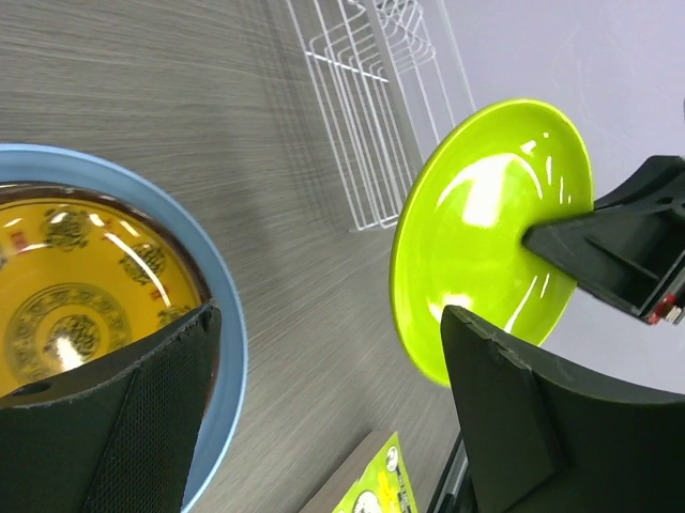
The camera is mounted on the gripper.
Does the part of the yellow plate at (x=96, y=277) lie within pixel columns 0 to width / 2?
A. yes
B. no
A
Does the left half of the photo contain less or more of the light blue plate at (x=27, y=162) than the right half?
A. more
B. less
A
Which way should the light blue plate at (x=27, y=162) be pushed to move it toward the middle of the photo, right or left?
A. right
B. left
A
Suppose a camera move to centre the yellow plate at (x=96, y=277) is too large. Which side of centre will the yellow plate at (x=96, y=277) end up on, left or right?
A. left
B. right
B
